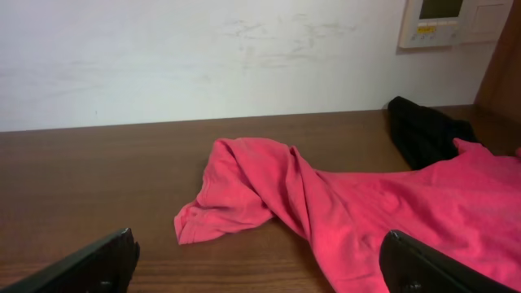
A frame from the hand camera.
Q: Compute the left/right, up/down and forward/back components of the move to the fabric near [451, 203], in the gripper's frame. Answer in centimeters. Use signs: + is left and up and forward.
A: (-22.2, -11.5, 17.8)
